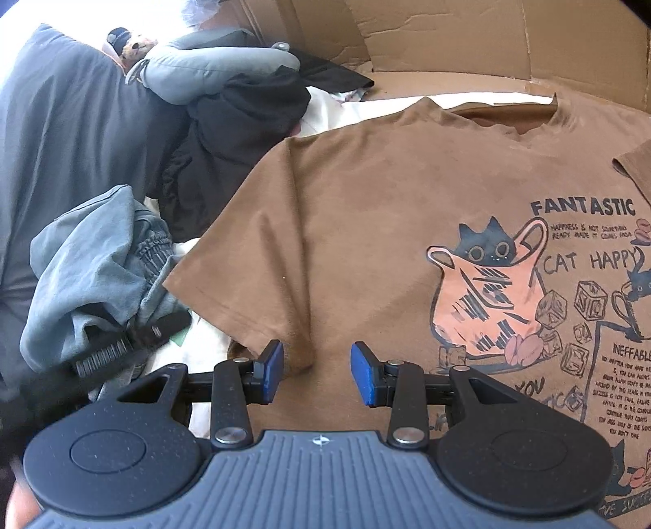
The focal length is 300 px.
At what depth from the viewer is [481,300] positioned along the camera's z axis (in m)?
0.190

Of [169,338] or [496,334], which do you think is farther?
[169,338]

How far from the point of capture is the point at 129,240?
0.294 metres

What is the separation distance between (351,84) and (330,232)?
32.4 centimetres

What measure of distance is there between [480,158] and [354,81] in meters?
0.304

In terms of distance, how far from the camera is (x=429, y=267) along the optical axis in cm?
21.5

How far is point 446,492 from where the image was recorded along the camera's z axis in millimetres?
39

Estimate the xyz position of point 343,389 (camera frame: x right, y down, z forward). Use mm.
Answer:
(14, 78, 200)

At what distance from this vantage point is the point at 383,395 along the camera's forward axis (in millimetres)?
89

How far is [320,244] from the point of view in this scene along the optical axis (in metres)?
0.269

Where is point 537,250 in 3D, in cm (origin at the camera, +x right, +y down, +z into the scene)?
(15.9, -2.0, 18.3)

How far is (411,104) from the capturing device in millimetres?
344

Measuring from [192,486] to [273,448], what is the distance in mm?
19

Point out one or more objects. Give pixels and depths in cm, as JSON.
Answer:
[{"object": "brown T-shirt", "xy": [365, 227], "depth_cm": 25.8}]

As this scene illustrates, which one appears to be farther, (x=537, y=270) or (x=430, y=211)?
(x=430, y=211)

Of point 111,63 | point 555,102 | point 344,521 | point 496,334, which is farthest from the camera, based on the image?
point 111,63

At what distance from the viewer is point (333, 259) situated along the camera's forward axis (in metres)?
0.255

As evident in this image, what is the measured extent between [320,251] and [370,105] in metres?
0.254
